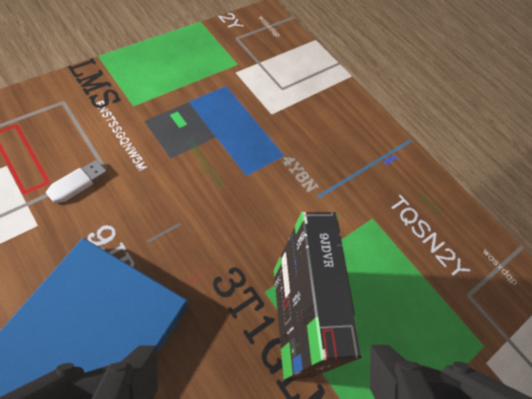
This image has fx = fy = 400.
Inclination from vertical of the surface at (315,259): 90 deg
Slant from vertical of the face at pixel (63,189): 89 deg
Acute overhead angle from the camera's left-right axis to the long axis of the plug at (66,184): 44 deg
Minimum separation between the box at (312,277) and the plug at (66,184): 13.4 centimetres
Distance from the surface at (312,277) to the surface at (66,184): 18.4 centimetres
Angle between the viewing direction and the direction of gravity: 30 deg
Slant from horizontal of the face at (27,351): 0 deg
